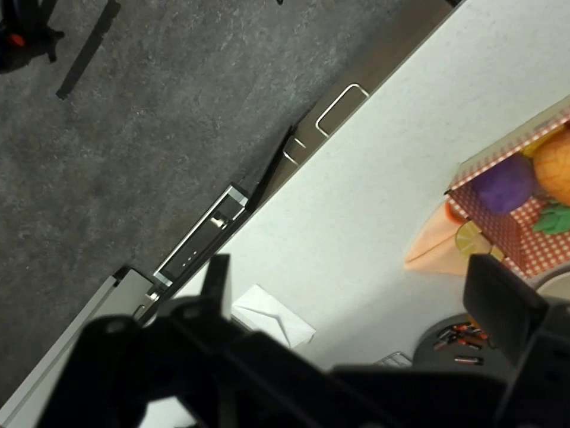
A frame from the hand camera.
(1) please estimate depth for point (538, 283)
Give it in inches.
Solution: That's 29.1 inches.
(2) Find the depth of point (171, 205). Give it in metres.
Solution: Maybe 2.019 metres.
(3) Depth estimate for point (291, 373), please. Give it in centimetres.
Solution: Around 8.6 centimetres.
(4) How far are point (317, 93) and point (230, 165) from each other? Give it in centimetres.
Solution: 48.3 centimetres
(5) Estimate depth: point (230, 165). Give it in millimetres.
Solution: Point (230, 165) sits about 1844 millimetres away.
